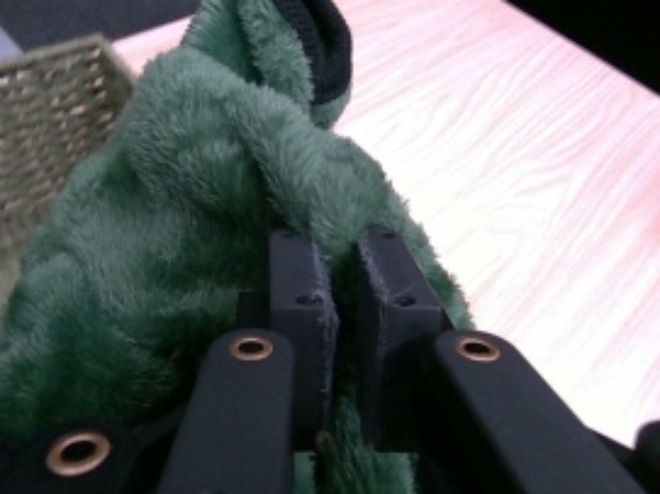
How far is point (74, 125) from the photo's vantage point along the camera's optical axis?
31.2cm

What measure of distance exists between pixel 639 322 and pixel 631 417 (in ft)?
0.26

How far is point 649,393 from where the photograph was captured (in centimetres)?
37.7

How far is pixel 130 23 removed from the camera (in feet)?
4.96

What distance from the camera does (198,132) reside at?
0.334 ft

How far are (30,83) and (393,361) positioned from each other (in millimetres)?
283

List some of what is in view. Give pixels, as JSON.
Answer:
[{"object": "green cloth", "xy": [181, 183]}]

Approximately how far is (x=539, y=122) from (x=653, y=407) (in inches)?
10.96

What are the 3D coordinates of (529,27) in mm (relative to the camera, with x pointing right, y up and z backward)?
(235, 260, -638)

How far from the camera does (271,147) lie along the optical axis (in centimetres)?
9.7

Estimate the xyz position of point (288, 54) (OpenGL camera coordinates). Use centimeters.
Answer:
(-1.2, 5.3, -14.3)

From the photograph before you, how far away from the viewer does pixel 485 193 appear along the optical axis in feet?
1.50

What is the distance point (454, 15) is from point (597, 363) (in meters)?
0.43

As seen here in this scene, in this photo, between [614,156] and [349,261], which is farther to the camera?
[614,156]

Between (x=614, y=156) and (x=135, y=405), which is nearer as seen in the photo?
(x=135, y=405)

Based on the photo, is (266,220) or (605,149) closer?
(266,220)

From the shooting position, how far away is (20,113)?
283 mm

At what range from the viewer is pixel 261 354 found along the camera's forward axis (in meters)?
0.07
